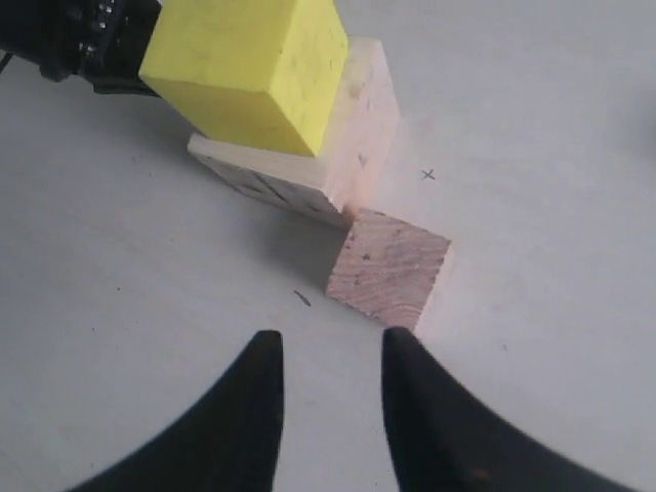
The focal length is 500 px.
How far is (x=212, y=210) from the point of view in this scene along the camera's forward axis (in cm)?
33.9

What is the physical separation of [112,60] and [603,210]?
0.885 feet

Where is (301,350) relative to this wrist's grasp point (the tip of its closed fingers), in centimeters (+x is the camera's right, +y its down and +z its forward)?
(-1.6, 3.9, 17.8)

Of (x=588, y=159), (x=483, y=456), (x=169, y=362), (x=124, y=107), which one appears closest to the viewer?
(x=483, y=456)

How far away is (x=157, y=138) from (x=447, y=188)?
0.684 feet

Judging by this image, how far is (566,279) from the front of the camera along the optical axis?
27.0cm

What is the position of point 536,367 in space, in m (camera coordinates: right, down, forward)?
(0.108, 0.073, 0.263)

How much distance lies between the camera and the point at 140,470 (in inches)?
2.59

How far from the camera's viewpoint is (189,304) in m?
0.33

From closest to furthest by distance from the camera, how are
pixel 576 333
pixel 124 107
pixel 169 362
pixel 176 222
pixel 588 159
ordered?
1. pixel 576 333
2. pixel 588 159
3. pixel 169 362
4. pixel 176 222
5. pixel 124 107

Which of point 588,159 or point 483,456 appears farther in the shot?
point 588,159

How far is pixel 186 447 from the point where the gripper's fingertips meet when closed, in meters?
0.05

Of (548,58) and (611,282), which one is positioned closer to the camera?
(611,282)

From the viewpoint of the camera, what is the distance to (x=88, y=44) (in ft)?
0.85

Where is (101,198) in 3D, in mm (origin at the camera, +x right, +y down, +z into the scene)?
(-162, -20, 366)

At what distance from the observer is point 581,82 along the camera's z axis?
0.965 ft

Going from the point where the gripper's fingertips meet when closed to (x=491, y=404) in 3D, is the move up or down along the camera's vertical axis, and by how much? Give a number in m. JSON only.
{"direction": "down", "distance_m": 0.059}

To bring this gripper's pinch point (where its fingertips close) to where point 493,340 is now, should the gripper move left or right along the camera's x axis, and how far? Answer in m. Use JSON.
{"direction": "right", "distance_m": 0.088}

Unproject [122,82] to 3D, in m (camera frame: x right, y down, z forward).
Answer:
(-0.107, -0.076, 0.268)

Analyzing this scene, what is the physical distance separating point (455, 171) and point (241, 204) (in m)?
0.14

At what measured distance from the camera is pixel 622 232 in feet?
0.88

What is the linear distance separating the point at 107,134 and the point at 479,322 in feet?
0.96

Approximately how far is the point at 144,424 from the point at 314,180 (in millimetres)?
195

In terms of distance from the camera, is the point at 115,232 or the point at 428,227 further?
the point at 115,232

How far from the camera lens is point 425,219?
298 mm

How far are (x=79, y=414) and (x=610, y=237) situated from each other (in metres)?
0.34

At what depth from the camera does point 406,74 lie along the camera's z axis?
325mm
